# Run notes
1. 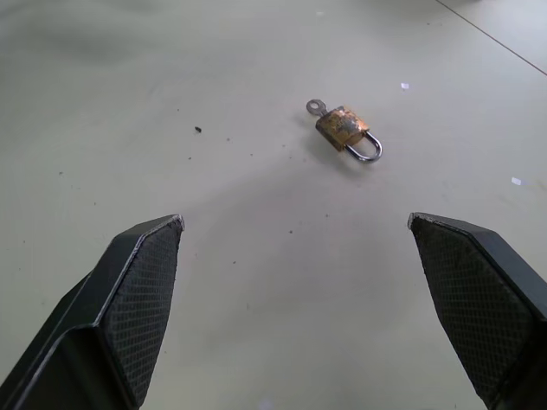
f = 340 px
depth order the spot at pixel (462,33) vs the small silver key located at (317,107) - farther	The spot at pixel (462,33)
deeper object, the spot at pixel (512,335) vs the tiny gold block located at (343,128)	The tiny gold block located at (343,128)
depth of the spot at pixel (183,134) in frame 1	0.204 metres
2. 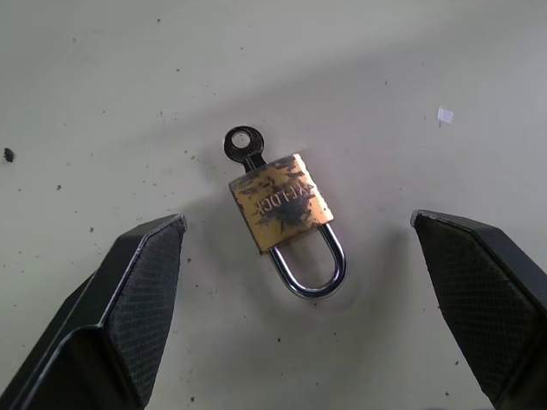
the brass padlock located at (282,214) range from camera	0.099 metres
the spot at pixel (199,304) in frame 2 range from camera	0.103 metres
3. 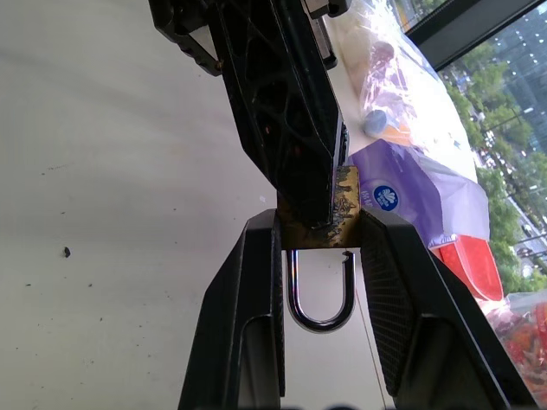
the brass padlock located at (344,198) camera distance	0.095 metres
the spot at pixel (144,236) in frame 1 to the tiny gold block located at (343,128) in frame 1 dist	0.151 metres
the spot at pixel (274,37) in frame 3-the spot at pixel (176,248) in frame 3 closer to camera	The spot at pixel (274,37) in frame 3
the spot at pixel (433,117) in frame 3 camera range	0.525 metres
